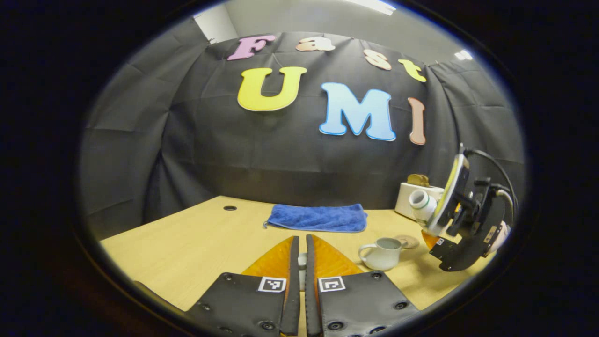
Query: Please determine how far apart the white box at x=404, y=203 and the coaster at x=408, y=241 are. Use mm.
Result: 308
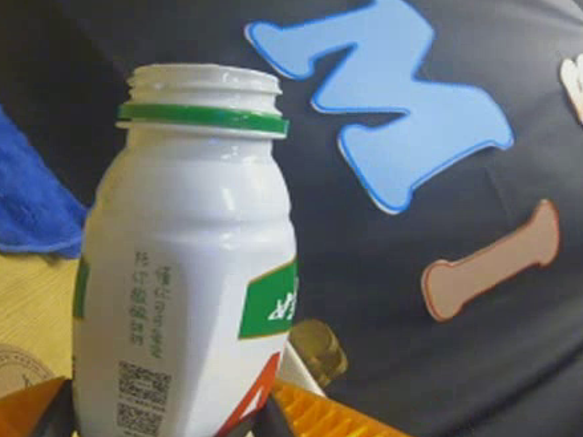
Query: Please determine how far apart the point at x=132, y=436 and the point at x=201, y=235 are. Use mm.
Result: 71
